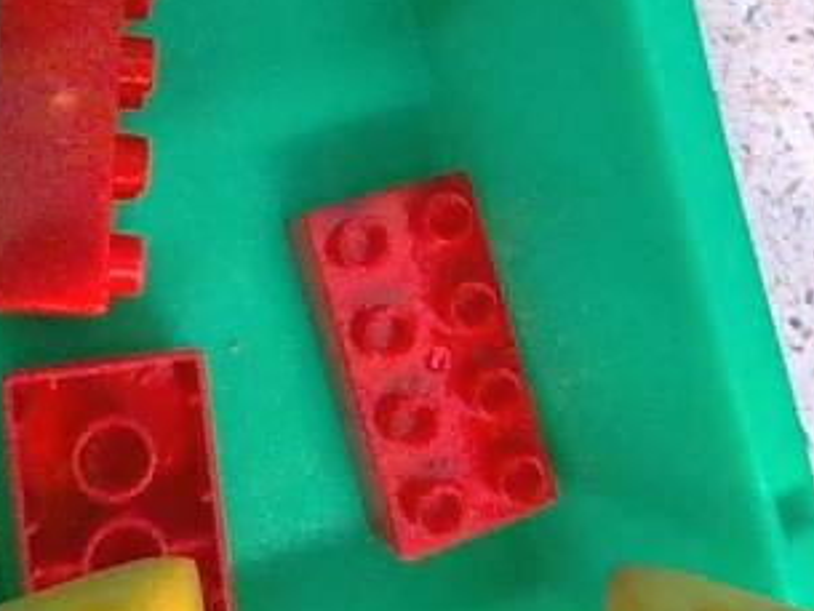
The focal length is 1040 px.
**Question:** Quick one: is the red lego at (449, 452) under 3 inches wide?
**Answer:** Yep.

**Question:** Estimate depth: the red lego at (449, 452). I need it in inches. A rough figure will do. Spell it out.
**Answer:** Seven inches.

